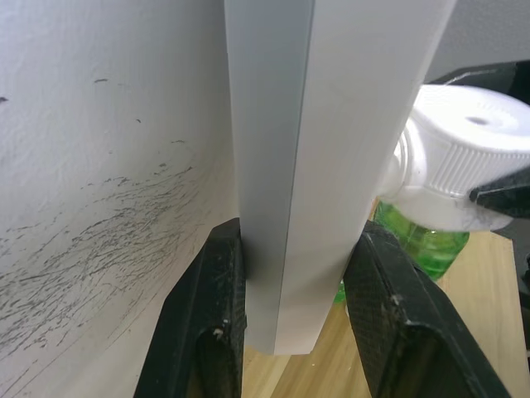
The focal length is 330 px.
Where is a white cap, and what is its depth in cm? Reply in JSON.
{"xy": [464, 138], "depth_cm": 9.4}
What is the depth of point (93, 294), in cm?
11.2
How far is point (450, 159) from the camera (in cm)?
9.7
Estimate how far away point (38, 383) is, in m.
0.110
